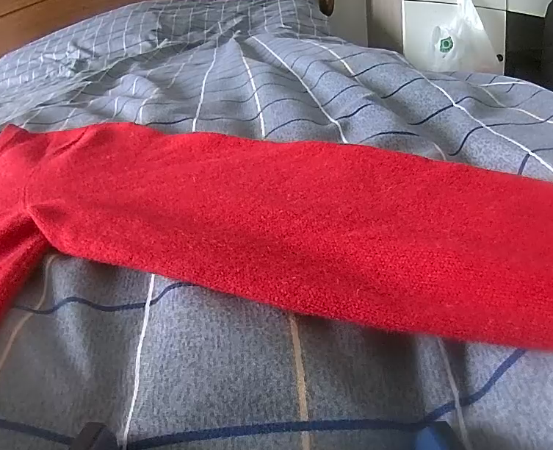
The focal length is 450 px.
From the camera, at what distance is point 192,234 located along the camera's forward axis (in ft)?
0.52

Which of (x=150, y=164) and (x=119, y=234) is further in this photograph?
(x=150, y=164)

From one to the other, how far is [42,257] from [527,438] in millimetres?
178

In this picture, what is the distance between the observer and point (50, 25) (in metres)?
1.44

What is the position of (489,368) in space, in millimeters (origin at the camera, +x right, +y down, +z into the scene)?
(57, 35, 106)

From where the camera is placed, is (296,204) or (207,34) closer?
(296,204)

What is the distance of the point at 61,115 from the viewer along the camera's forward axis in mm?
408

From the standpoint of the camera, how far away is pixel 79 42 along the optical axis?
47.24 inches

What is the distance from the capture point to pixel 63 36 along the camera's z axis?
1252 millimetres

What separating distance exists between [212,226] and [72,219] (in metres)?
0.06

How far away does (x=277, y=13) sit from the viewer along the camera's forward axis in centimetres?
124.8

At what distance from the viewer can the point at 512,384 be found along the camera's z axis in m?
0.10

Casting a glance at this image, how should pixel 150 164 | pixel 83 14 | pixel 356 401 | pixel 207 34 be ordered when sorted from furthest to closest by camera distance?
pixel 83 14 → pixel 207 34 → pixel 150 164 → pixel 356 401

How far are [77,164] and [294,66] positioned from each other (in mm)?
254

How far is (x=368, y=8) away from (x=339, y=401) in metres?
1.85

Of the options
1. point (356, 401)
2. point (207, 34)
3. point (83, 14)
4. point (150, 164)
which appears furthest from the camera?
point (83, 14)

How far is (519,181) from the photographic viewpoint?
16.9cm

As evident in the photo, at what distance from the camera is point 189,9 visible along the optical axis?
51.34 inches

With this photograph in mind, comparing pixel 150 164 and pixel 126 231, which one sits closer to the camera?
pixel 126 231

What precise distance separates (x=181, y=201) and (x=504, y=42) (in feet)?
5.09

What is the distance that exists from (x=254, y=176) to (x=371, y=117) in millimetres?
93

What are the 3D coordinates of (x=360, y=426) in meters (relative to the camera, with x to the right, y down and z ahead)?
(0.021, 0.047, 0.099)

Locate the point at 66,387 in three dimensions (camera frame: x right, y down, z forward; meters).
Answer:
(-0.060, 0.044, 0.114)
